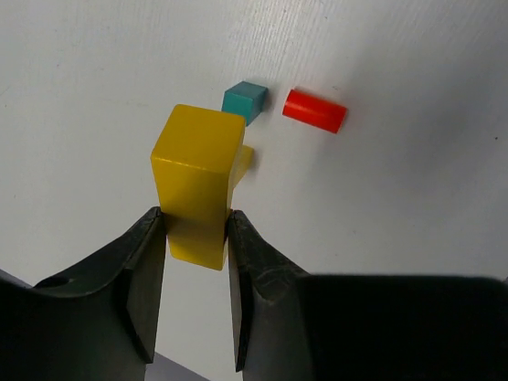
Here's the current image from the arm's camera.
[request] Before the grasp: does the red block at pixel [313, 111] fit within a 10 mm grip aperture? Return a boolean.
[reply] false
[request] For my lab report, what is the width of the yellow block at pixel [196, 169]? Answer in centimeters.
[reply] 2.6 cm, roughly.
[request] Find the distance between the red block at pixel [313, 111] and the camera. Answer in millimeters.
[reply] It's 304 mm away.
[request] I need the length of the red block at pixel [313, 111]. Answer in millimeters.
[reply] I'd guess 51 mm.
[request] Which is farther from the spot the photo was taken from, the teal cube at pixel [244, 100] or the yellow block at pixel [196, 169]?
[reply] The teal cube is further.
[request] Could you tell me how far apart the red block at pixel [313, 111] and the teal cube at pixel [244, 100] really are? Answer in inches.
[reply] It's about 2.4 in.
